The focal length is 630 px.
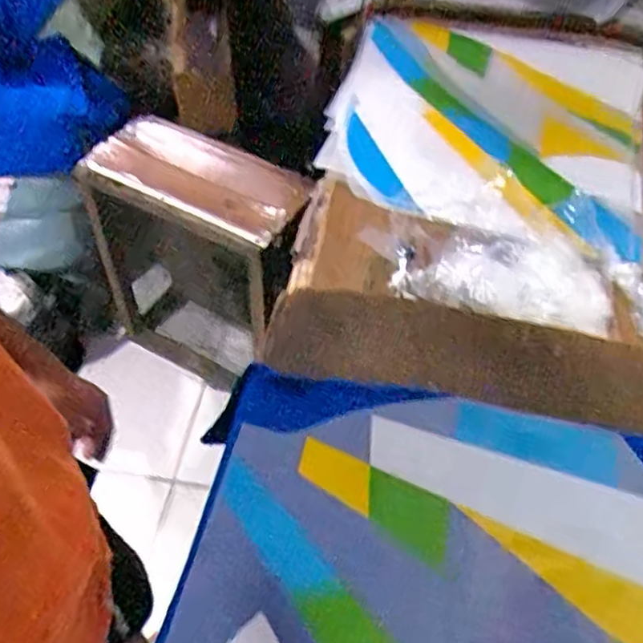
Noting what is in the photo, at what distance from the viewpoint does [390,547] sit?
584 mm

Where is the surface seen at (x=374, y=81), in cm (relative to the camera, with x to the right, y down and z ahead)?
(9.8, -44.0, 115.0)

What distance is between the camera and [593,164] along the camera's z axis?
1.008 metres

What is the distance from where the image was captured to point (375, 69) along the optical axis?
1149mm

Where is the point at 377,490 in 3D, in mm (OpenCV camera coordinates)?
(54, 165, 609)

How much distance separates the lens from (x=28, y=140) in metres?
1.429

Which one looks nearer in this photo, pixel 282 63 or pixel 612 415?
pixel 612 415

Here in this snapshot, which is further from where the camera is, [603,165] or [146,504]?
[146,504]

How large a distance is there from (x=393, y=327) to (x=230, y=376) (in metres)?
1.011

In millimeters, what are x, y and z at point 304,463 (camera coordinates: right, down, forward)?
(-17, 143, 626)

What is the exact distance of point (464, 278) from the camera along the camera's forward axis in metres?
0.834

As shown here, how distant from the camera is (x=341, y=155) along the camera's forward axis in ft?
3.288

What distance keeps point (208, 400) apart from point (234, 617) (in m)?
1.164

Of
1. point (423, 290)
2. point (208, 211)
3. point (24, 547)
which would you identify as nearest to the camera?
point (24, 547)

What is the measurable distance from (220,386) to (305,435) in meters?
1.082

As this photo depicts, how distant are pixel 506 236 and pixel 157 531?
3.572 ft

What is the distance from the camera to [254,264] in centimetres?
125.9

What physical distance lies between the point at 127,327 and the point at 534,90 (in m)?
1.167

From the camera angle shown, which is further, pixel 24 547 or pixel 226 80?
pixel 226 80

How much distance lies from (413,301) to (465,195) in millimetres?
215

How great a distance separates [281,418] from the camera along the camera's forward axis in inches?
26.08

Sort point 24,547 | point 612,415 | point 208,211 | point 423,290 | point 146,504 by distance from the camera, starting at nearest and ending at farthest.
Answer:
point 24,547 < point 612,415 < point 423,290 < point 208,211 < point 146,504

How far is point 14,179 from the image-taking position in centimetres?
143.6
